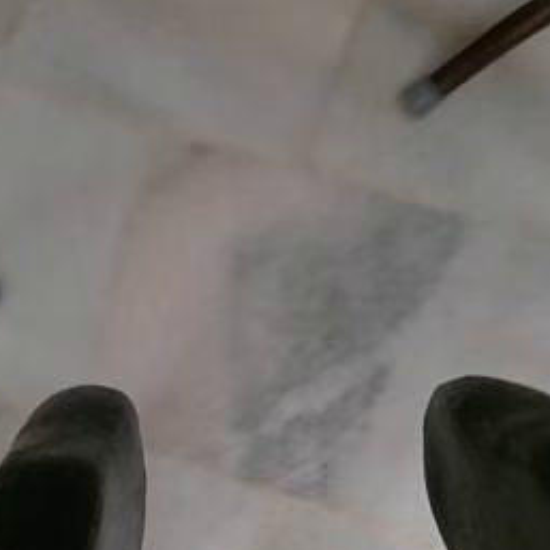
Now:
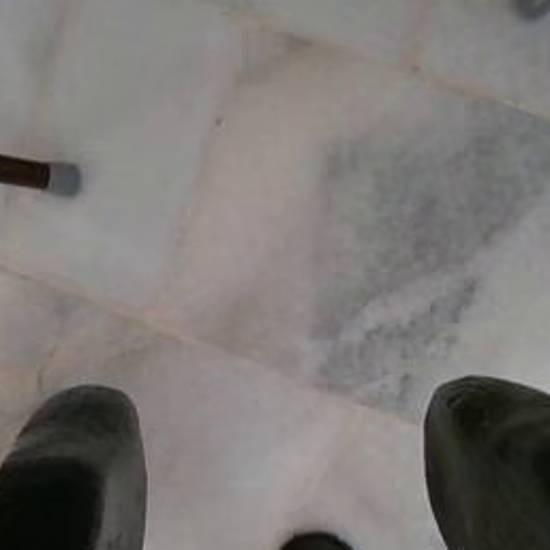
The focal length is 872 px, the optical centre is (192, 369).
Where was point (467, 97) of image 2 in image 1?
[363, 193]
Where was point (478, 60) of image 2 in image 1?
[370, 158]
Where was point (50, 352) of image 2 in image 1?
out of view
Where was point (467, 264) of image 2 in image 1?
[376, 351]
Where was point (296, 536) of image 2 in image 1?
out of view
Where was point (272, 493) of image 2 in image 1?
out of view
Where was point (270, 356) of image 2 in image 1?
[193, 452]
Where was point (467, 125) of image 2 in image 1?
[365, 219]
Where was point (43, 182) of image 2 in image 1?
out of view
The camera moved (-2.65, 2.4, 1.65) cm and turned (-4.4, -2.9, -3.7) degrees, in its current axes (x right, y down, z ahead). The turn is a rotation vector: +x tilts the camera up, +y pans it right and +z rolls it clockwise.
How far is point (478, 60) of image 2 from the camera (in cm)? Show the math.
Match in image 1: (370, 158)
Lens distortion: small
Corrected for the turn = (370, 158) rotated by (4.4, 2.9, 3.7) degrees = (437, 96)
Shift in x = 437 - 478 = -41 px
Pixels from centre = 437 - 192 = 245 px
Depth = (focal length * move right - pixels from centre * move ahead) / shift = (872 * (-2.65) - 245 * 1.65) / (-41) = (-2310.8 - 404.25) / (-41) = -2715.05 / (-41) = 66.2 cm
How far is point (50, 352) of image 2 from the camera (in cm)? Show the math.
Match in image 1: out of view, so can't triangulate
Estimated depth: about 69.5 cm
